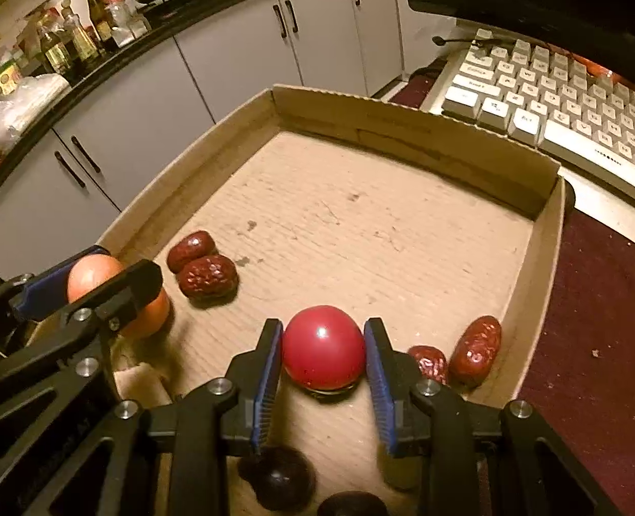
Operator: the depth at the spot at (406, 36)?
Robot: Roughly 1.267 meters from the viewpoint.
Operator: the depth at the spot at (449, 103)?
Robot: Roughly 0.189 meters from the viewpoint.
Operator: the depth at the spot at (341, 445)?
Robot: Roughly 0.111 meters from the viewpoint.
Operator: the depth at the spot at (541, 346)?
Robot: Roughly 0.117 meters from the viewpoint.
